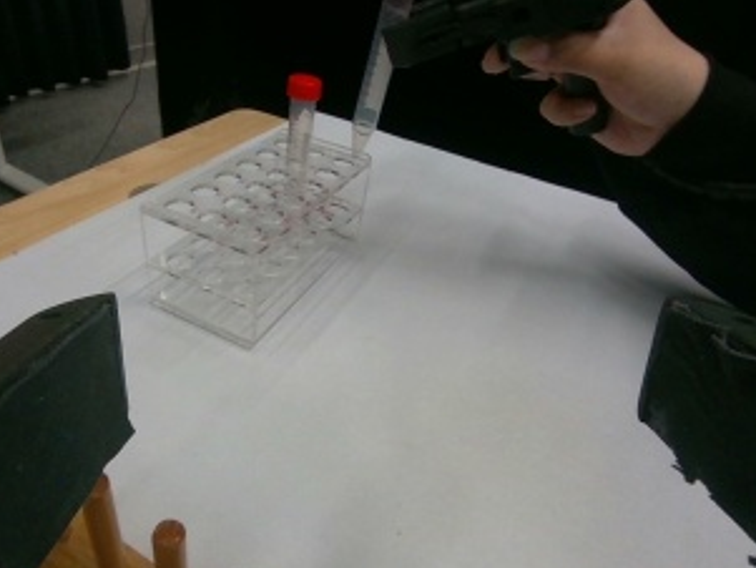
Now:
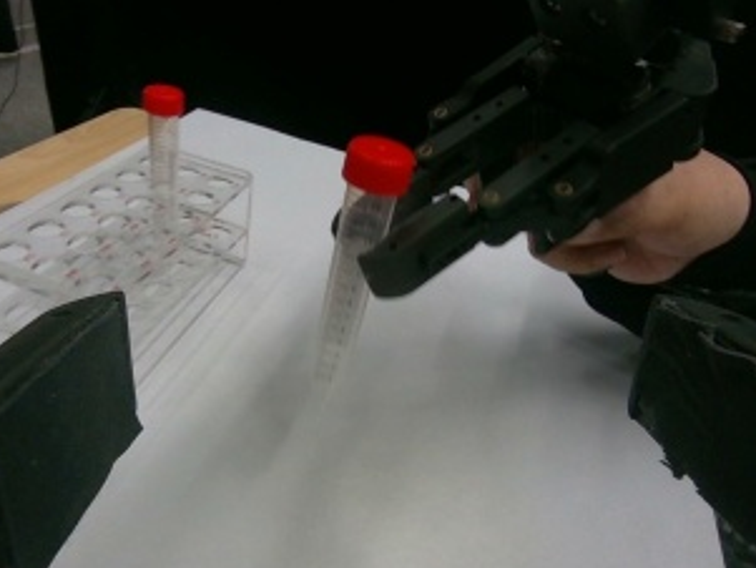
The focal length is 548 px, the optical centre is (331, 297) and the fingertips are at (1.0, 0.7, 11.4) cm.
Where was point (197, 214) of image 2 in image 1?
[324, 188]
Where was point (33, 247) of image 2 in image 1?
[196, 203]
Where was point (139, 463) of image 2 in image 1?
[254, 410]
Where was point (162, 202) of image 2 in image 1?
[294, 176]
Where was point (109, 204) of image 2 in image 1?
[252, 175]
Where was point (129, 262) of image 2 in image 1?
[274, 219]
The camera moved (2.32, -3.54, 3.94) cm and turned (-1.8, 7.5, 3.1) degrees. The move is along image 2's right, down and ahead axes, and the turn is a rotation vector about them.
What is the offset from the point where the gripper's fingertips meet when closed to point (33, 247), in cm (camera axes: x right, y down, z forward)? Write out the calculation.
Same point in image 1: (196, 203)
Lens distortion: small
Corrected for the turn = (196, 203) rotated by (1.8, -7.5, -3.1) degrees = (110, 191)
Shift in x = 110 - 33 = 77 px
Pixels from centre = 110 - 331 = -221 px
Depth = (focal length · move right - pixels from centre · move ahead) / shift = (548 · 2.32 - (-221) · 3.94) / 77 = (1271.36 - (-870.74)) / 77 = 2142.1 / 77 = 27.8 cm
Right of the camera = (x - centre x) · depth / focal length = (33 - 331) · 27.8 / 548 = -15.1 cm
Down from the camera = (y - centre y) · depth / focal length = (247 - 297) · 27.8 / 548 = -2.5 cm
From the fingertips = (right, down, depth) - fingertips = (-15.1, -2.5, 27.8) - (1.0, 0.7, 11.4) = (-16.1, -3.2, 16.4) cm
Between the fingers? no
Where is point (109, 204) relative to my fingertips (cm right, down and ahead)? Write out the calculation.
Same point in image 1: (252, 175)
Lens distortion: small
Corrected for the turn = (252, 175) rotated by (1.8, -7.5, -3.1) degrees = (169, 160)
Shift in x = 169 - 109 = 60 px
Pixels from centre = 169 - 331 = -162 px
Depth = (focal length · move right - pixels from centre · move ahead) / shift = (548 · 2.32 - (-162) · 3.94) / 60 = (1271.36 - (-638.28)) / 60 = 1909.64 / 60 = 31.8 cm
Right of the camera = (x - centre x) · depth / focal length = (109 - 331) · 31.8 / 548 = -12.9 cm
Down from the camera = (y - centre y) · depth / focal length = (204 - 297) · 31.8 / 548 = -5.4 cm
From the fingertips = (right, down, depth) - fingertips = (-12.9, -5.4, 31.8) - (1.0, 0.7, 11.4) = (-13.9, -6.1, 20.4) cm
Between the fingers? no
